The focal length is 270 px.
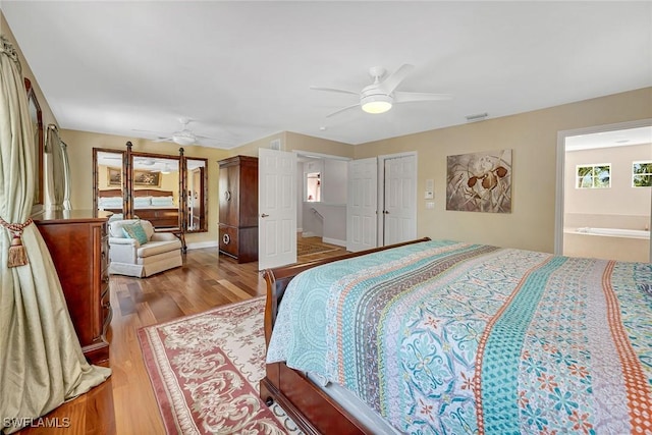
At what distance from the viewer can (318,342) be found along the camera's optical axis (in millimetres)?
1275

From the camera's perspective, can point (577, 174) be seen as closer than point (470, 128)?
No

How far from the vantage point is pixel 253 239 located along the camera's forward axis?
209 inches

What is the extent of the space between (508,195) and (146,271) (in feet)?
18.4

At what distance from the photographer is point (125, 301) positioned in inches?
125

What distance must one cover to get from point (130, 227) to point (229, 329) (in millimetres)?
2935

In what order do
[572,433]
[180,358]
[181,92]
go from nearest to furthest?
[572,433] → [180,358] → [181,92]

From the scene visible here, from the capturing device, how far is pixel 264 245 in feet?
15.1

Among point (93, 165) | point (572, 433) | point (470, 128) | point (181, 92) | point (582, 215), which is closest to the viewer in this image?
point (572, 433)

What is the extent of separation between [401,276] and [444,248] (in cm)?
105

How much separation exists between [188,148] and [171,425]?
591 centimetres

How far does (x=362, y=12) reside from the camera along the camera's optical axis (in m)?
1.85

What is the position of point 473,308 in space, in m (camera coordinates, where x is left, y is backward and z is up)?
(-0.60, -1.08, -0.37)

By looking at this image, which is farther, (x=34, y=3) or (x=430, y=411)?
(x=34, y=3)

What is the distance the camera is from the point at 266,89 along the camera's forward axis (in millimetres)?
3107

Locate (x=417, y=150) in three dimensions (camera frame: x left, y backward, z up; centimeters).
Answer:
(-171, -498, 126)

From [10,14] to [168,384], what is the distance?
2.82 meters

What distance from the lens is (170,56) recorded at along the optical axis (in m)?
2.42

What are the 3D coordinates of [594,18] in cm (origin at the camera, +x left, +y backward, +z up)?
(-193, -191, 143)

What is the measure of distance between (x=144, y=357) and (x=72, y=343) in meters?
0.51

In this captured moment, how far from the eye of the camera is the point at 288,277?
1.56 meters

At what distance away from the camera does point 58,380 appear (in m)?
1.58

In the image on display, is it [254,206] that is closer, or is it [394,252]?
[394,252]
